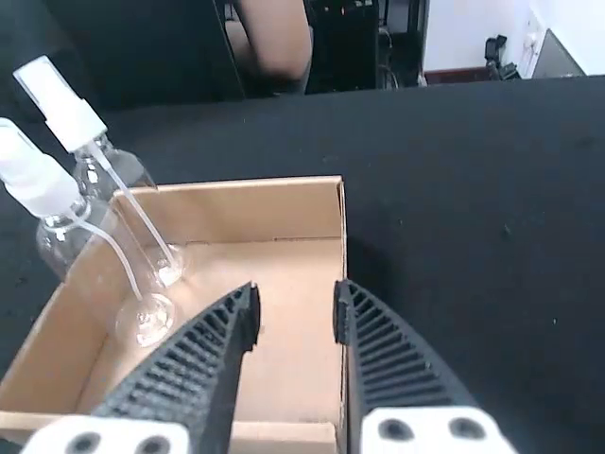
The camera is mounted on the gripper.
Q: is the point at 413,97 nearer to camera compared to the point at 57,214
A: No.
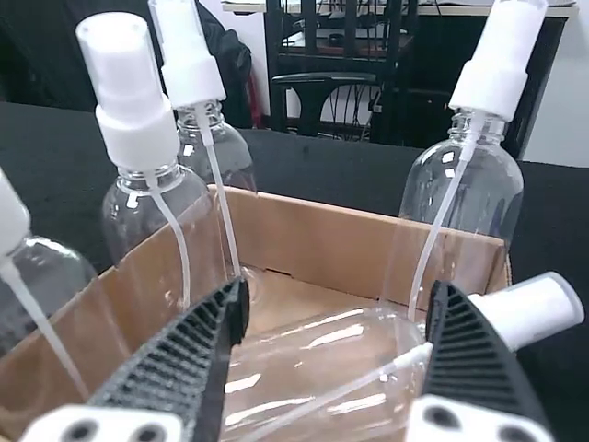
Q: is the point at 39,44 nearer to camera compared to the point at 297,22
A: Yes.
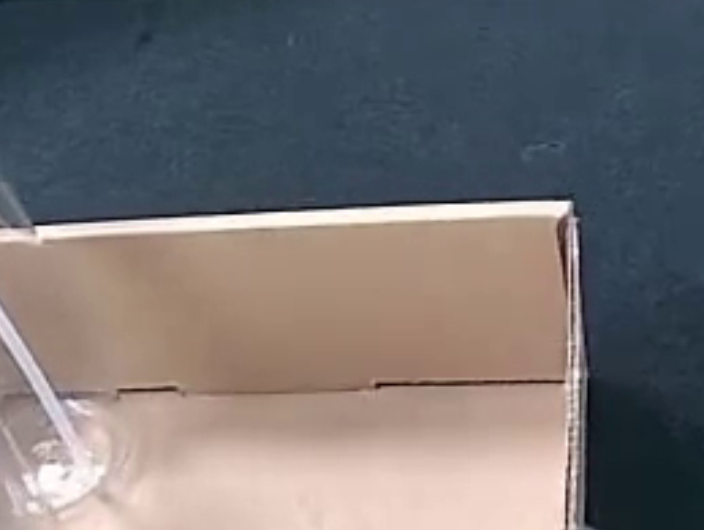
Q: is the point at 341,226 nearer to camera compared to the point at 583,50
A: Yes.
